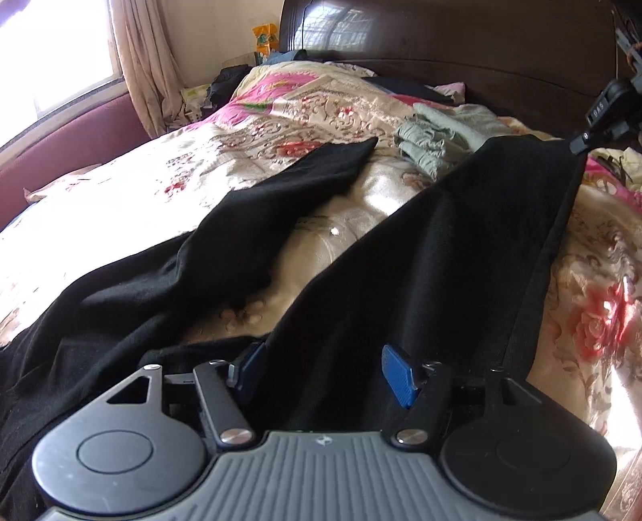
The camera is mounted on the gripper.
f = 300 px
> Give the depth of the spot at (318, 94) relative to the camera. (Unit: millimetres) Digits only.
652
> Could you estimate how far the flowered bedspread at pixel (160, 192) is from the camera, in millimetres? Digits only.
489
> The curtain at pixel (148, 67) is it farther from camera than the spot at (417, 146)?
yep
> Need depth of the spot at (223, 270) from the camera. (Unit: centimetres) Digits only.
25.2
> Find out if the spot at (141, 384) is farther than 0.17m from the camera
nope
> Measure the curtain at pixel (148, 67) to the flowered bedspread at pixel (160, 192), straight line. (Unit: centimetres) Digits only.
169.4
